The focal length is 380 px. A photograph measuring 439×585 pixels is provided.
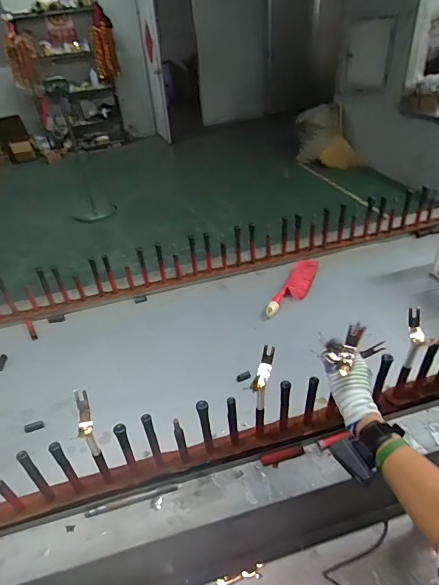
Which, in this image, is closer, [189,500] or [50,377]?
[189,500]

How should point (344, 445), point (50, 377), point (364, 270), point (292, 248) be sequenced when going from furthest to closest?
point (292, 248) → point (364, 270) → point (50, 377) → point (344, 445)

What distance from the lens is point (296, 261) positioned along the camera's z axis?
1.267m

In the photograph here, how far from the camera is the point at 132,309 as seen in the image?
1190mm

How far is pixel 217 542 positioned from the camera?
741 millimetres

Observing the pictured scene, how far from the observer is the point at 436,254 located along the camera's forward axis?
1.222 metres

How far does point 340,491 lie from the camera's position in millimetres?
750

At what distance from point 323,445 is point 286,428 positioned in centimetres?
8.0

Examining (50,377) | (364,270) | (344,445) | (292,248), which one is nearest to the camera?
(344,445)

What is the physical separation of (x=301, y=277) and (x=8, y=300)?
0.903 m

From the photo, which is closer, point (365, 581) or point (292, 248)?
point (365, 581)

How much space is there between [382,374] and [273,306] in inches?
15.75

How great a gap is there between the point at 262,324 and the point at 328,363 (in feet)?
1.517

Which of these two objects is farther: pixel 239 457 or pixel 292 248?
pixel 292 248

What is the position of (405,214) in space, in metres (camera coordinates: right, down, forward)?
(0.675, -0.279, 1.442)

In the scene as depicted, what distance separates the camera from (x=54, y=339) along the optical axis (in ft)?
3.630

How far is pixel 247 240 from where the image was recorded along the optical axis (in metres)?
1.259

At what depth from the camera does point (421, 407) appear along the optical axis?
0.809 meters

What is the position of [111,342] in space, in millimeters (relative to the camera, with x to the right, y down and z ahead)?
(-337, 156, 1155)

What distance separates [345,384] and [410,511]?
192 millimetres

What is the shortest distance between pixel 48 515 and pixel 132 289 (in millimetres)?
700

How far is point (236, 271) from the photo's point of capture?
1.305m

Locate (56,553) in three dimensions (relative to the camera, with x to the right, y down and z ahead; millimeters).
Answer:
(-280, 448, 603)
